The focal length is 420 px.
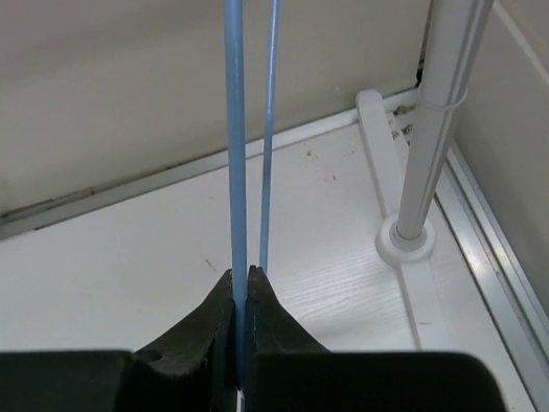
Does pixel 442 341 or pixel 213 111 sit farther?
pixel 213 111

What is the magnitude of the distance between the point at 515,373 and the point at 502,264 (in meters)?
0.11

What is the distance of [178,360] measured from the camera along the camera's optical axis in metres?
0.07

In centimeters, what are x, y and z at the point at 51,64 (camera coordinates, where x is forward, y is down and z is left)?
(36.9, -12.8, 20.1)

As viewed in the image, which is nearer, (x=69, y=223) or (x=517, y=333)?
(x=517, y=333)

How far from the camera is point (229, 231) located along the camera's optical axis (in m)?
0.49

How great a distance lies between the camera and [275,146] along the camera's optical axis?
1.713ft

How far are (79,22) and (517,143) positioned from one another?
0.39m

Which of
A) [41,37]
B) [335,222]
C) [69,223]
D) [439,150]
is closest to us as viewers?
[439,150]

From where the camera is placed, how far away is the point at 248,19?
382 mm

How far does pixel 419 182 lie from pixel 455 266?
183 millimetres

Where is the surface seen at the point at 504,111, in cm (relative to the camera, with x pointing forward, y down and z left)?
(38.2, -8.5, -20.8)

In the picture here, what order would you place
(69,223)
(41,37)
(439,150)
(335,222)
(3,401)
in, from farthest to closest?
(69,223)
(335,222)
(41,37)
(439,150)
(3,401)

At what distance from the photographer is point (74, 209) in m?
0.54

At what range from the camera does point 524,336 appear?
1.315ft

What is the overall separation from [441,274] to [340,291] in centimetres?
10.4

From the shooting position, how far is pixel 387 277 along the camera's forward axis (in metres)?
0.43

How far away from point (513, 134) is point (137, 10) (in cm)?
34.6

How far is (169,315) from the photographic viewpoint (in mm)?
455

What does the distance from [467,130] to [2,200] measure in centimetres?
57.3

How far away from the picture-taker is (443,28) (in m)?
0.17

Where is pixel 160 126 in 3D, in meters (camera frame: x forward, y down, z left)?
(0.477, -0.092, 0.132)
